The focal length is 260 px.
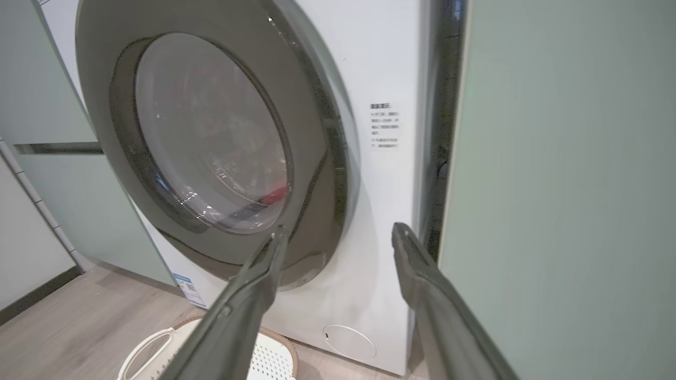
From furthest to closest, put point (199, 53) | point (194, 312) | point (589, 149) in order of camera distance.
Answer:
point (194, 312) → point (199, 53) → point (589, 149)

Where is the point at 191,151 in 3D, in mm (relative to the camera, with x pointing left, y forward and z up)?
(257, 451, 71)

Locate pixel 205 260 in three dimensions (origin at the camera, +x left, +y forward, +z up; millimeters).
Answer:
(253, 490, -133)

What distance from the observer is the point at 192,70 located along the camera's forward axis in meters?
0.357

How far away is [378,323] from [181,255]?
0.462 metres

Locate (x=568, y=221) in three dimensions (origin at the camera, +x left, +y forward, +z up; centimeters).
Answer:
(-24.3, 26.4, -3.2)

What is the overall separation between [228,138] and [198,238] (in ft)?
0.696

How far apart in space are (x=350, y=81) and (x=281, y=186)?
19.7cm

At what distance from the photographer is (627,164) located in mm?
223

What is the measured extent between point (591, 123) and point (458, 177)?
0.398ft

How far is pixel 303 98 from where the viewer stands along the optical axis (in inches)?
10.68

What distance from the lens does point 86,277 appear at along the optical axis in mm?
943

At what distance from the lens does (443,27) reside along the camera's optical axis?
233 mm

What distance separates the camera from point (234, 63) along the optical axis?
0.319 metres

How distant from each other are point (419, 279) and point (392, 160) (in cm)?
22.7

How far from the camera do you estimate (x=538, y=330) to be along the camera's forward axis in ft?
1.116

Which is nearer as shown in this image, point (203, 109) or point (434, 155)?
point (434, 155)

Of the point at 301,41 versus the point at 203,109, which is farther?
the point at 203,109

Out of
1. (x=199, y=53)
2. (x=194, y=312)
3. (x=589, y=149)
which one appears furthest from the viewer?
(x=194, y=312)

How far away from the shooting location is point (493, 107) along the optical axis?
24.1cm

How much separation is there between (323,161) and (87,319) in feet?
3.217

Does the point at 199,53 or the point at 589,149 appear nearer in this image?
the point at 589,149

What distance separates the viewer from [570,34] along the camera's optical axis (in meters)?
0.198
